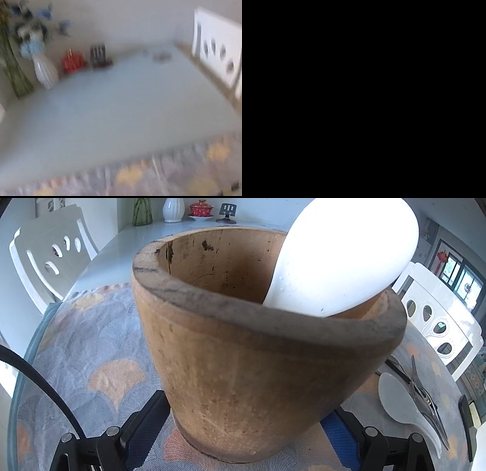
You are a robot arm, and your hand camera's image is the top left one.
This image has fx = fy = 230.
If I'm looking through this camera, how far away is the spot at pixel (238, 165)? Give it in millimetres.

396 mm

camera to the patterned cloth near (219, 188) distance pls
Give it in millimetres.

367 mm

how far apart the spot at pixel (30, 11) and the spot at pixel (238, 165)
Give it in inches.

36.3 in

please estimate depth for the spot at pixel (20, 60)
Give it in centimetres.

94.3 cm

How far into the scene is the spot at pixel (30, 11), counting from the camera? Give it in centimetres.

88.0 cm

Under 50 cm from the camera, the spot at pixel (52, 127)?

no

